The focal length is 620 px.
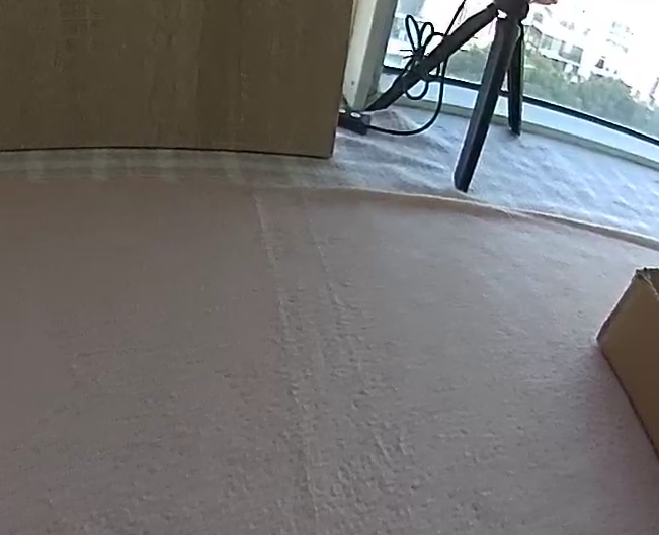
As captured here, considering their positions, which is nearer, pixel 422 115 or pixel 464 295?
pixel 464 295

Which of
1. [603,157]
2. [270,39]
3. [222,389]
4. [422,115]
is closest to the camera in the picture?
[222,389]

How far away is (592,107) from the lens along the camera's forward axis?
738 mm

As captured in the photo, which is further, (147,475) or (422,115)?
(422,115)

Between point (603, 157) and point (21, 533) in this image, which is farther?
point (603, 157)

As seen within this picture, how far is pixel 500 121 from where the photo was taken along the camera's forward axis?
674 mm

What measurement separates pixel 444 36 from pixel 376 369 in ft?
1.17

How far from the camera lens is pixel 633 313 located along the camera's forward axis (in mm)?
377

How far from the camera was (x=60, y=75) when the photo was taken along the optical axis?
16.22 inches

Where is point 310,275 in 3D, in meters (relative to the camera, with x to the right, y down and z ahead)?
(-0.012, 0.005, 0.381)

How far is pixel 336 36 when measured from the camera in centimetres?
45.7

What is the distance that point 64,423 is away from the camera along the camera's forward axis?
0.847ft

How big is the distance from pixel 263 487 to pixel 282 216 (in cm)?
20.9

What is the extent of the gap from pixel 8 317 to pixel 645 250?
1.774 feet

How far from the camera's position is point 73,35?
402 mm

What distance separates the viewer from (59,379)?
276 millimetres

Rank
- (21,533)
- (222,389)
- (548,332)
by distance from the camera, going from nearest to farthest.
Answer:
(21,533) < (222,389) < (548,332)

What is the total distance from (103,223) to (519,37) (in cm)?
42.0

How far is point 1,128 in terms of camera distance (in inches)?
16.40

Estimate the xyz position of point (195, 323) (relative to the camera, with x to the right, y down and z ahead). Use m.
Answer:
(-0.071, 0.030, 0.327)

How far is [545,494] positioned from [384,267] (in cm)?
17.4

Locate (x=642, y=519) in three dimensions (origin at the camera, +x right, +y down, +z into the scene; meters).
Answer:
(0.189, 0.125, 0.307)

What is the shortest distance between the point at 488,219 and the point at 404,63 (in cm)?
18.5
